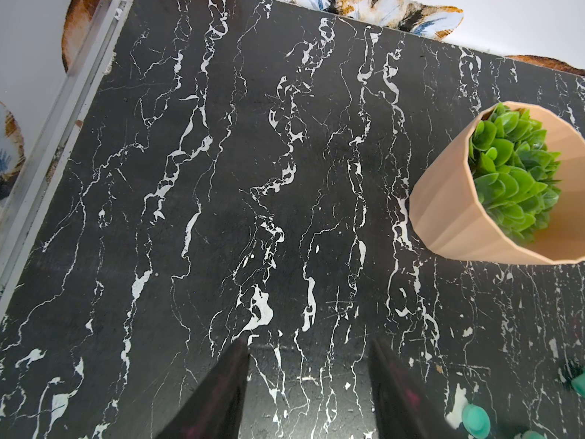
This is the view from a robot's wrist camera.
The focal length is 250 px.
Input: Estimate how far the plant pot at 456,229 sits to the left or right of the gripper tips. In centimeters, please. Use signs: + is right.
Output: +12.9
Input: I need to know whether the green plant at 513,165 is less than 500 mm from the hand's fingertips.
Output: Yes
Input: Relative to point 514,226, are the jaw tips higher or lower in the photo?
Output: Lower
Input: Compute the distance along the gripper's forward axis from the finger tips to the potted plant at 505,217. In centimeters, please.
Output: 11.7
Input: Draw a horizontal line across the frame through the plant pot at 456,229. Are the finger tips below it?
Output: Yes
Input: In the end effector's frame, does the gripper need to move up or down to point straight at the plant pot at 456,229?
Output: down
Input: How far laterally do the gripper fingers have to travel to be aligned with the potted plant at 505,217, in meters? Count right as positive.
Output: +0.160
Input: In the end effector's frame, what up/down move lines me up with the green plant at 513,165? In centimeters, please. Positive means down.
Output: -2.8
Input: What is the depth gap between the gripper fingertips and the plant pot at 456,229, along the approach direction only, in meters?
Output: 0.128
